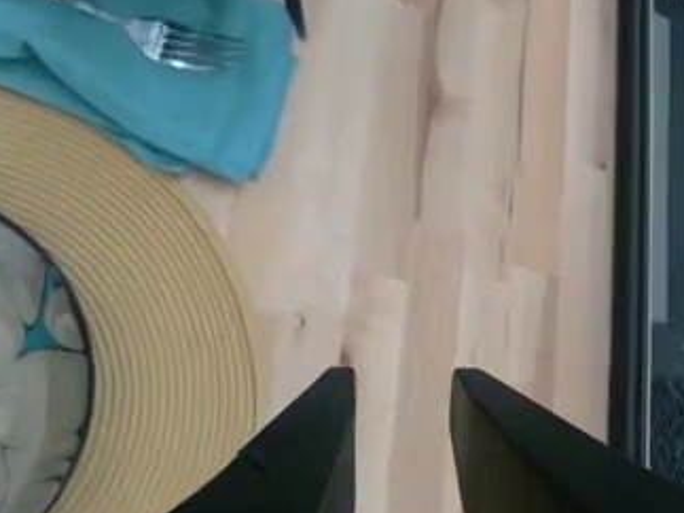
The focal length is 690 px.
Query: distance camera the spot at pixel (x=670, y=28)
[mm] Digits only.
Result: 1955
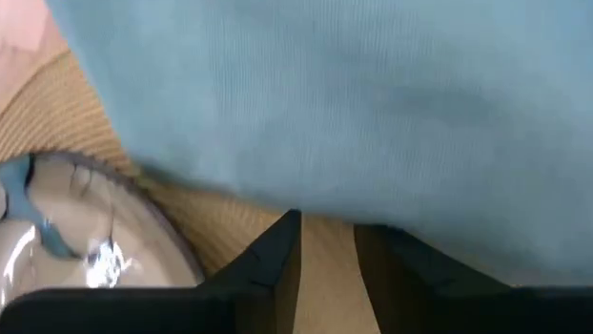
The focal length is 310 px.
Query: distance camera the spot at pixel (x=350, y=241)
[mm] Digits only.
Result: 114
